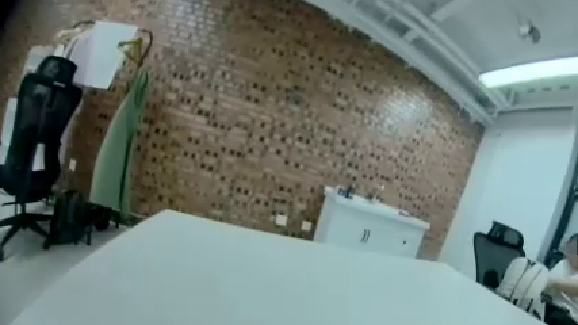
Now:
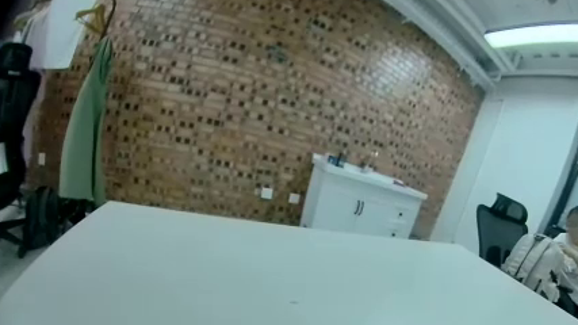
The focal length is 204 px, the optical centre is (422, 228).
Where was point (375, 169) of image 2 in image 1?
[382, 201]
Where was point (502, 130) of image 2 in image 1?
[501, 162]
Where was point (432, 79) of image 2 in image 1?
[434, 118]
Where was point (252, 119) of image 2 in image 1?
[271, 153]
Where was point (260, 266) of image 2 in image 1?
[283, 260]
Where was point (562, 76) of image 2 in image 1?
[554, 107]
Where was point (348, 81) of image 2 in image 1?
[358, 122]
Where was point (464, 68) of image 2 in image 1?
[464, 107]
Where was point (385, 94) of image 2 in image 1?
[390, 133]
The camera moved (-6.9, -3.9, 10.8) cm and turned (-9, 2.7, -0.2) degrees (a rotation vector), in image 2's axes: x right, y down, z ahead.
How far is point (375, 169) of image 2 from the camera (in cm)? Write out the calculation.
In image 1: (382, 201)
Lens distortion: small
Corrected for the turn = (382, 201) rotated by (9, -2.7, 0.2) degrees = (370, 167)
Disparity in x = 370 − 375 = -5 px, too small to triangulate
Depth by eye ≈ 204.9 cm
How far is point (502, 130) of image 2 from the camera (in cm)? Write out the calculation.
In image 1: (501, 162)
Lens distortion: too large to triangulate
Depth by eye ≈ 230.1 cm
